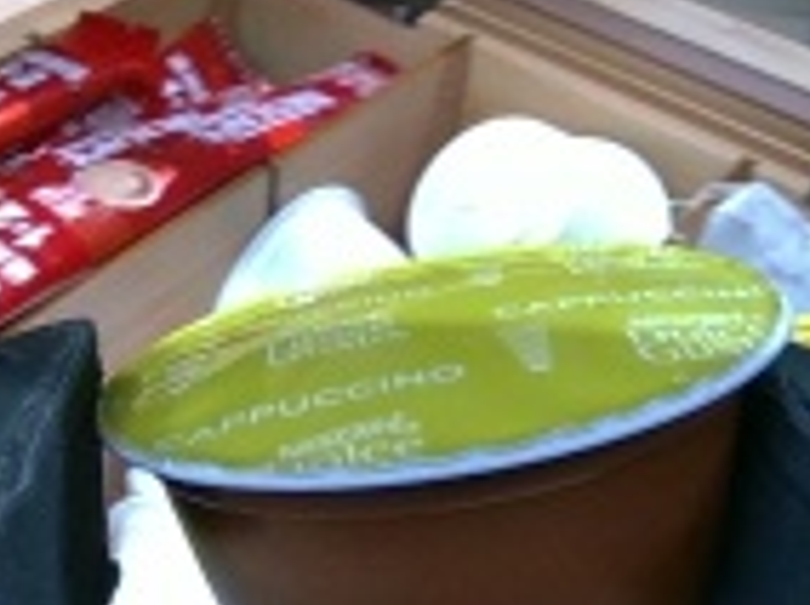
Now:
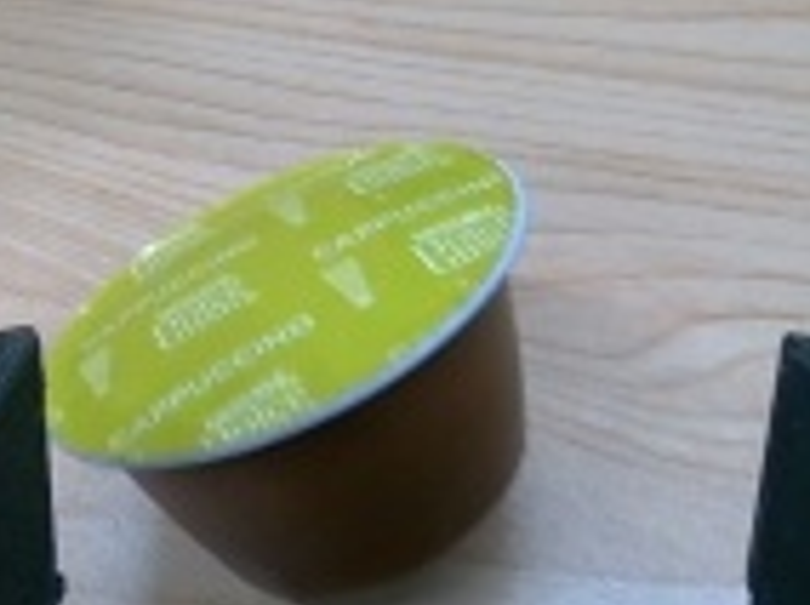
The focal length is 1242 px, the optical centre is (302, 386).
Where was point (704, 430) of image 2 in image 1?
out of view
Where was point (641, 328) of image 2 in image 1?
out of view
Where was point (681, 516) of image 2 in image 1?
out of view
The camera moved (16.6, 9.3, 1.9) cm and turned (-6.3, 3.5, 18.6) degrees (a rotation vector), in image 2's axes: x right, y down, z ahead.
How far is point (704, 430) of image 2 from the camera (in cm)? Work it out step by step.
In image 1: out of view, so can't triangulate
Estimated depth ≈ 14.9 cm
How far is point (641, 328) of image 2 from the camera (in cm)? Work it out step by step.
In image 1: out of view, so can't triangulate
Estimated depth ≈ 16.0 cm
